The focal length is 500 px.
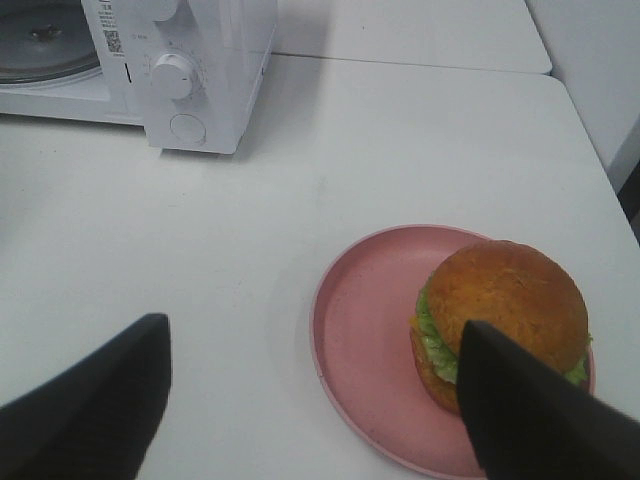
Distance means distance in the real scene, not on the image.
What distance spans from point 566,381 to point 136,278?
0.395 meters

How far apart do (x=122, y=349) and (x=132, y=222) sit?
0.407 meters

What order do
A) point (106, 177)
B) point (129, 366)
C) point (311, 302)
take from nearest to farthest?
point (129, 366)
point (311, 302)
point (106, 177)

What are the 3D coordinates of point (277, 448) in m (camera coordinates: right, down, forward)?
(-0.029, 0.154, 0.341)

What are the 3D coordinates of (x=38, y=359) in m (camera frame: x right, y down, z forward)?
(-0.212, 0.104, 0.381)

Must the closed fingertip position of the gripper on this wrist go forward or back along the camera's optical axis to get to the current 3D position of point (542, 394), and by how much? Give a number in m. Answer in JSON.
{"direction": "back", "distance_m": 0.033}

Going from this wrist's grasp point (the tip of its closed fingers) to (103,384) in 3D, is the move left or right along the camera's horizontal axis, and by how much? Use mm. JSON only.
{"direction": "left", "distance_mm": 36}

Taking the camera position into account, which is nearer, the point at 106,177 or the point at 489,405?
the point at 489,405

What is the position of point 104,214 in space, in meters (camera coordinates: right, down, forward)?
(-0.206, -0.007, 0.481)

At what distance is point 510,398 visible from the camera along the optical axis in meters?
0.097

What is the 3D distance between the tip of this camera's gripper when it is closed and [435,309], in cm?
23.0

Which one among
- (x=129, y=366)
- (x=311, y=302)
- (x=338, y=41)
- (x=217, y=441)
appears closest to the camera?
(x=129, y=366)

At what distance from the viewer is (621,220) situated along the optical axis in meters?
0.499

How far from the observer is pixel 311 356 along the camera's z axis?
0.387m

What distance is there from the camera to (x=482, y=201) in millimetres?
509

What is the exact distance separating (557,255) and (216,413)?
1.078 feet

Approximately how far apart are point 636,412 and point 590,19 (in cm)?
45.9

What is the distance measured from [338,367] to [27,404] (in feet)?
1.038

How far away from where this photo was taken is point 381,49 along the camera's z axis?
704 millimetres

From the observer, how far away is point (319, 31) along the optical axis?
73.4cm

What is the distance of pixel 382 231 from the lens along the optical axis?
1.460 feet

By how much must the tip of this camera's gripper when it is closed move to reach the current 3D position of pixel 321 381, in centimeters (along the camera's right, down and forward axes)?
(0.0, 8.3, 23.7)

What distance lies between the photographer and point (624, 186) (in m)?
0.548

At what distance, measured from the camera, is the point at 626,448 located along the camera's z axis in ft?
0.233

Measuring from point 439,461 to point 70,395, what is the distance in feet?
1.013

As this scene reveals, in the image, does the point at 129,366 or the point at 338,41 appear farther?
the point at 338,41

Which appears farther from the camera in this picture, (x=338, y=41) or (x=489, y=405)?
(x=338, y=41)
